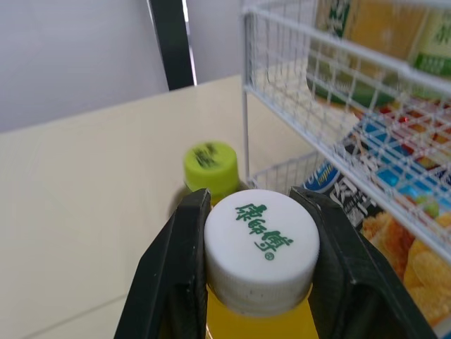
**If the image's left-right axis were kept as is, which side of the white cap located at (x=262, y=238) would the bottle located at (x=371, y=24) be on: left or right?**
right

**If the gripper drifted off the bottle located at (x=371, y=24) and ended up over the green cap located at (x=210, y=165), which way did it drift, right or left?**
left

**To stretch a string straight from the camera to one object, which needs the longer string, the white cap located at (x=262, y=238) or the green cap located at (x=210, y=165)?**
the green cap

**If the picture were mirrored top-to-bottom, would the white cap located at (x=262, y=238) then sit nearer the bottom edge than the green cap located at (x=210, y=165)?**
no

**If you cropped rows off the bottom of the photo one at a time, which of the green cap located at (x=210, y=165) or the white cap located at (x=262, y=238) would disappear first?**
the white cap

